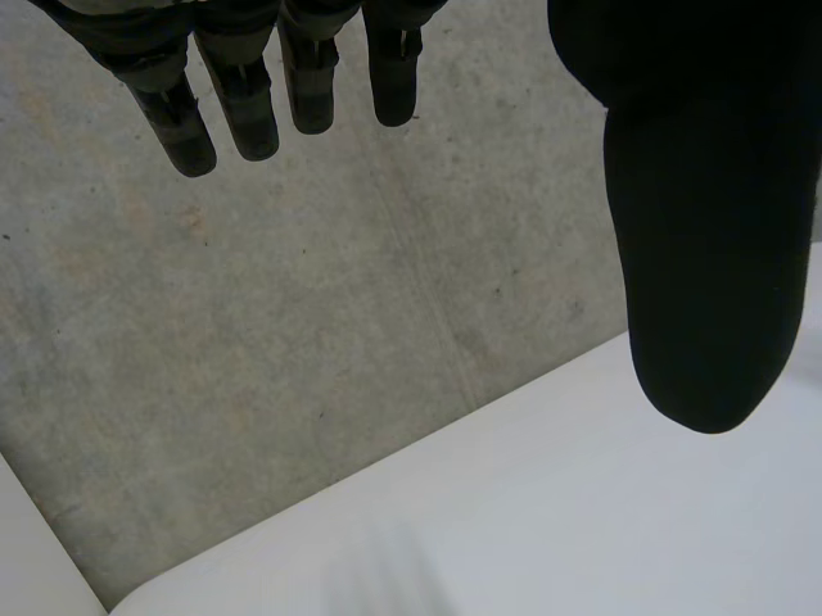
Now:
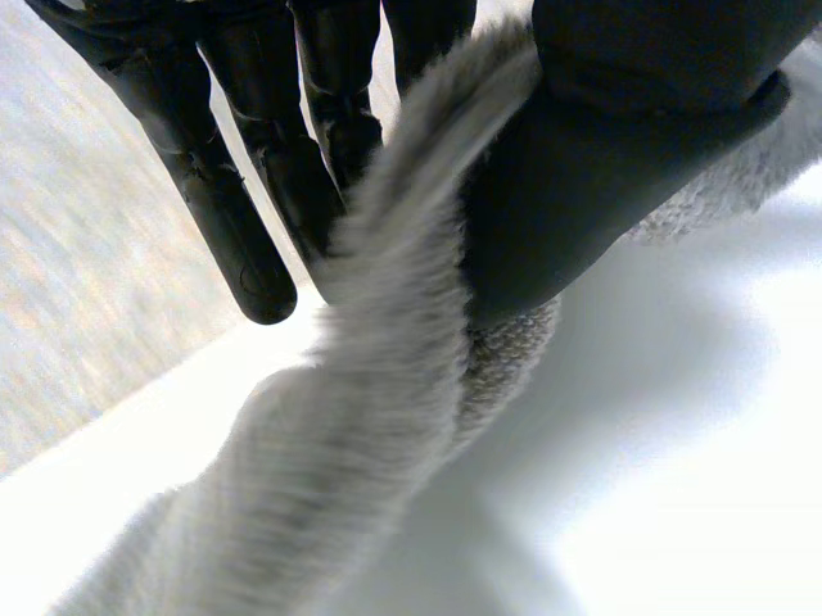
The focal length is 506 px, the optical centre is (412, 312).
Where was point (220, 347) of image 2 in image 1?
[383, 467]
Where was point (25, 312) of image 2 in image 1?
[239, 418]
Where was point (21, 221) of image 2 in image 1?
[251, 346]
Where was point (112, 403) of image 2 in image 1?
[287, 501]
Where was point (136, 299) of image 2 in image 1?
[322, 416]
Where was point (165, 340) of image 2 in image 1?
[337, 453]
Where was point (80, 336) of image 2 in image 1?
[274, 442]
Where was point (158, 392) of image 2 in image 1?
[328, 502]
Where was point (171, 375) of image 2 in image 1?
[338, 485]
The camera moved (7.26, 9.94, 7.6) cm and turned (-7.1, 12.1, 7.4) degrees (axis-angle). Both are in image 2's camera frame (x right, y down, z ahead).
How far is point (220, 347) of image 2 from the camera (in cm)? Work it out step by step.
Same point in image 1: (383, 467)
Lens distortion: small
Without the rotation = (383, 467) rotated by (7.1, -12.1, -7.4) degrees = (292, 414)
Shift in x = 292 − 220 = 72 px
Pixels from centre = 292 − 412 = -120 px
Depth = (focal length × move right − pixels from centre × move ahead) ÷ shift = (506 × 7.26 − (-120) × 7.6) ÷ 72 = (3673.56 − (-912)) ÷ 72 = 4585.56 ÷ 72 = 63.7 cm
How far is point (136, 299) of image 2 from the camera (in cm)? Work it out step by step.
Same point in image 1: (322, 416)
Lens distortion: small
Without the rotation = (322, 416) rotated by (7.1, -12.1, -7.4) degrees = (220, 374)
Shift in x = 220 − 136 = 84 px
Pixels from centre = 220 − 412 = -192 px
Depth = (focal length × move right − pixels from centre × move ahead) ÷ shift = (506 × 7.26 − (-192) × 7.6) ÷ 84 = (3673.56 − (-1459.2)) ÷ 84 = 5132.76 ÷ 84 = 61.1 cm
